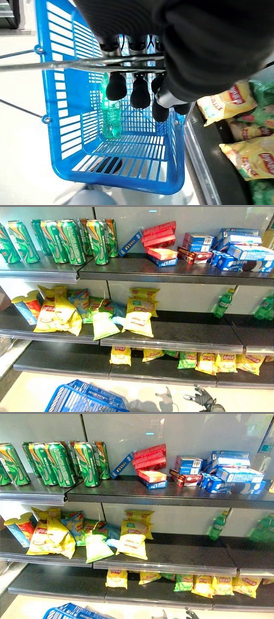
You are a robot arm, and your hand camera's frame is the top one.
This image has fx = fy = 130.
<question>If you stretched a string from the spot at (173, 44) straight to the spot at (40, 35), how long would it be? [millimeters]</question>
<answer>262 millimeters</answer>
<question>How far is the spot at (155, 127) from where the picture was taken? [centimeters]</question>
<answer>43.8 centimeters</answer>
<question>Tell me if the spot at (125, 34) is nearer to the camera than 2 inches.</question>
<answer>no</answer>
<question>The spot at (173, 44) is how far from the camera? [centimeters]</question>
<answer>5.8 centimeters</answer>
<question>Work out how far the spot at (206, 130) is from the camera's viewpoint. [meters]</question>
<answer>0.455 meters</answer>
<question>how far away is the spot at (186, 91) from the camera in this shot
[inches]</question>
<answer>2.9 inches</answer>
